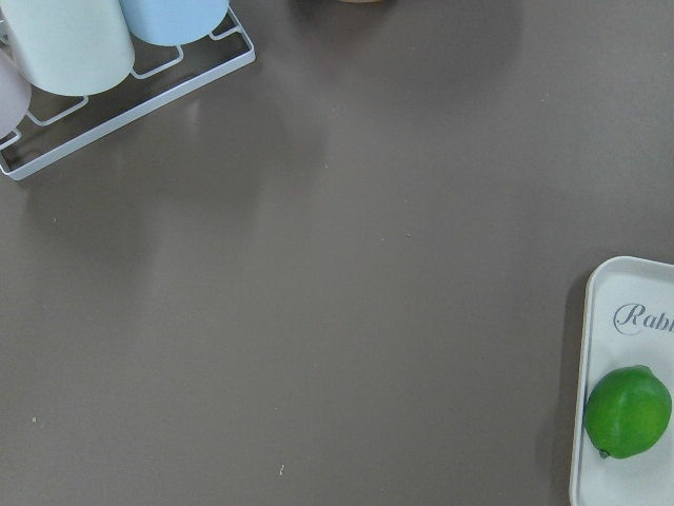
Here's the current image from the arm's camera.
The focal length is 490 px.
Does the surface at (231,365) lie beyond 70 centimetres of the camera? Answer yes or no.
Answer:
No.
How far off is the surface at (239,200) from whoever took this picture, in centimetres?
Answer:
40 centimetres.
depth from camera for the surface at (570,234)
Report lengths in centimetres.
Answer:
Roughly 41 centimetres.
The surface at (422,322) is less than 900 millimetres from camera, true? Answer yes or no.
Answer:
Yes.
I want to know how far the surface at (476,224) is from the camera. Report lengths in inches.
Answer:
It's about 16 inches away.
